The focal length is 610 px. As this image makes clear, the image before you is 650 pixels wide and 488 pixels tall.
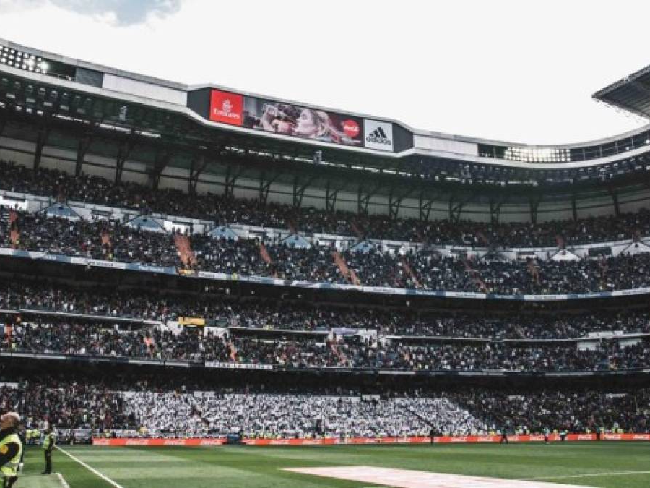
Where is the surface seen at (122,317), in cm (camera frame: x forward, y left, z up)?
(5354, 1779, -647)

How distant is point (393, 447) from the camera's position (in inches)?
1722

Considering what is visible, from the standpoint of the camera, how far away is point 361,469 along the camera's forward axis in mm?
23633

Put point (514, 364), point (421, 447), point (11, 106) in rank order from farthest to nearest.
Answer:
1. point (514, 364)
2. point (11, 106)
3. point (421, 447)

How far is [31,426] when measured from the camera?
42.2 meters

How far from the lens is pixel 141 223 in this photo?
6241cm

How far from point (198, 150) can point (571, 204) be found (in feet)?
155

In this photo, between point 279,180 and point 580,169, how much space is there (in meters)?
34.5

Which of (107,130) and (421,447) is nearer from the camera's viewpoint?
(421,447)

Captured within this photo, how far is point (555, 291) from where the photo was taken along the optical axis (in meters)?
67.3

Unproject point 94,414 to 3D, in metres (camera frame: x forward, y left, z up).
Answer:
(45.26, 17.14, -12.66)

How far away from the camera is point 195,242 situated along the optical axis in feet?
205

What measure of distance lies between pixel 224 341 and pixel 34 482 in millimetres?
36244

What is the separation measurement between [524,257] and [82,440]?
53493 millimetres

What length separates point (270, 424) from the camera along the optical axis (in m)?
50.2

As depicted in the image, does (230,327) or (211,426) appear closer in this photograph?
(211,426)

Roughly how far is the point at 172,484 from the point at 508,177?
196 feet

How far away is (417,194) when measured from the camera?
76.2 meters

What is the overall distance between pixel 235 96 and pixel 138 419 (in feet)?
103

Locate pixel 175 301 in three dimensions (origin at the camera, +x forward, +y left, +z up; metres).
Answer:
(58.78, 14.38, -5.50)

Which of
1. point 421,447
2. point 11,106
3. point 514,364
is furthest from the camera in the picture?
point 514,364

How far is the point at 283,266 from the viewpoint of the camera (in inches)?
2487
